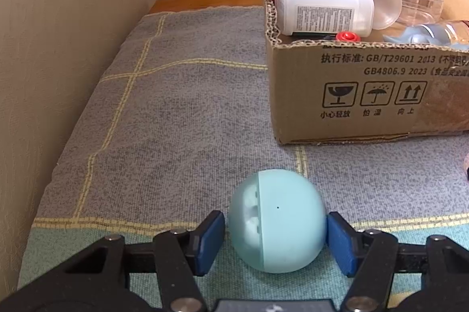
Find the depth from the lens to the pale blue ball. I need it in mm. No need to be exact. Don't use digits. one hundred thirty-three millimetres
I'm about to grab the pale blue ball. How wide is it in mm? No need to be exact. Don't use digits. forty-eight millimetres
